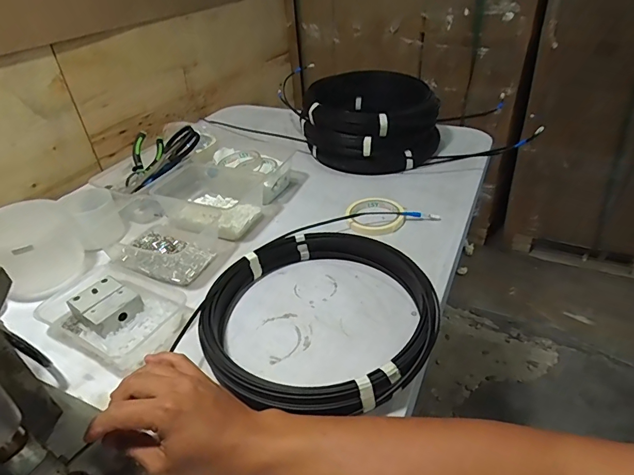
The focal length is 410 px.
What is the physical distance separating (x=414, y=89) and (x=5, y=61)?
80.3 cm

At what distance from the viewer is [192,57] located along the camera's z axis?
1.189 m

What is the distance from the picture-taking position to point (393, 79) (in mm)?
874

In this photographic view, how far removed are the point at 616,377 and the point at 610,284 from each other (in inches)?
17.23

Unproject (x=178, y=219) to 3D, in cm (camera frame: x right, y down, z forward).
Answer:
(-23.6, -3.1, 69.0)

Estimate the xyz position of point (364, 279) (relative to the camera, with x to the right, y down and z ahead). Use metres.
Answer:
(0.067, 0.058, 0.569)

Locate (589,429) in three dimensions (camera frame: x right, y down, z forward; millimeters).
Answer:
(732, 515, 1089)

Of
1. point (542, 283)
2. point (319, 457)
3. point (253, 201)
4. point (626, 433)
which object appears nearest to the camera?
point (319, 457)

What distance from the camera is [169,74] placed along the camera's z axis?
1.127 metres

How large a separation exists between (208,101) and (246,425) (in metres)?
1.142

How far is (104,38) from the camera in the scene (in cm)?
92.6

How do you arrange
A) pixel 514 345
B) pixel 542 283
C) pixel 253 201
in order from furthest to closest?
pixel 542 283, pixel 514 345, pixel 253 201

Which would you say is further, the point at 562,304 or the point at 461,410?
the point at 562,304

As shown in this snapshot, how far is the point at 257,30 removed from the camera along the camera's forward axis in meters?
1.450

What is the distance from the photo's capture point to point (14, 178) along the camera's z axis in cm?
83.8

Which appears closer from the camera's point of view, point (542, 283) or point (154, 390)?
point (154, 390)

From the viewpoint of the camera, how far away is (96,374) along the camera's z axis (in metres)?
0.474

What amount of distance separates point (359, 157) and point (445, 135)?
0.902 ft

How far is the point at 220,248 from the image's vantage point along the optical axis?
65.1 centimetres

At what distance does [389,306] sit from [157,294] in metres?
0.323

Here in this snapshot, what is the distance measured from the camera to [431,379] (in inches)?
48.36

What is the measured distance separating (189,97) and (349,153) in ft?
2.210

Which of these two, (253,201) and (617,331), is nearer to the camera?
(253,201)
